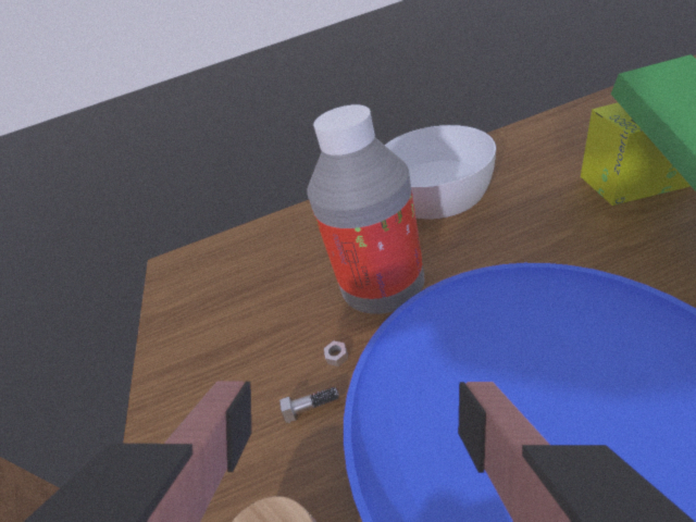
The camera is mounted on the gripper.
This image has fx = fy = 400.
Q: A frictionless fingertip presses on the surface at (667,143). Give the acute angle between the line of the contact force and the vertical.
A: Around 90 degrees
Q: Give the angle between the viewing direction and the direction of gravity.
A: Around 50 degrees
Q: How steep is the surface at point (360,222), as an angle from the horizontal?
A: Around 90 degrees
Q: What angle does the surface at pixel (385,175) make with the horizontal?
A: Around 55 degrees
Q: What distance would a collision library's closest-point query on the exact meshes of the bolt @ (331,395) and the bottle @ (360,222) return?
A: Around 5.9 centimetres
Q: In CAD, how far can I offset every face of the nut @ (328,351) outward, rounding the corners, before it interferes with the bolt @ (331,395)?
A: Around 1.7 centimetres
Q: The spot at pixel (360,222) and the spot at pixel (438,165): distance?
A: Around 19.0 centimetres
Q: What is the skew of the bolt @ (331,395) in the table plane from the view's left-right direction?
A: Around 14 degrees
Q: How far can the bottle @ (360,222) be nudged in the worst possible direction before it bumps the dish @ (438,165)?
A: Around 3.6 centimetres
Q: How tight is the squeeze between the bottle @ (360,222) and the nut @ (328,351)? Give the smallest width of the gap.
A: Around 3.0 centimetres
